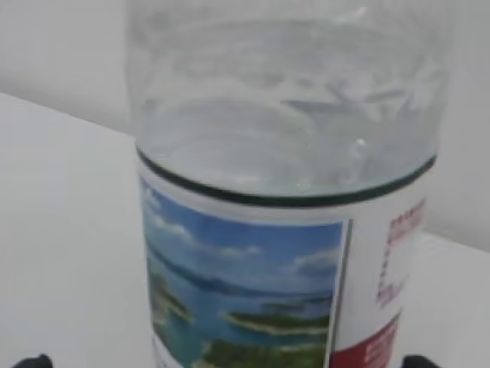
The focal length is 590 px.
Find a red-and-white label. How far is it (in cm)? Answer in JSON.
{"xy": [276, 300], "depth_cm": 11.3}
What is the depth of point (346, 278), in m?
0.113
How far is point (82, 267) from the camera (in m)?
0.303
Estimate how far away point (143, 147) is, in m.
0.116
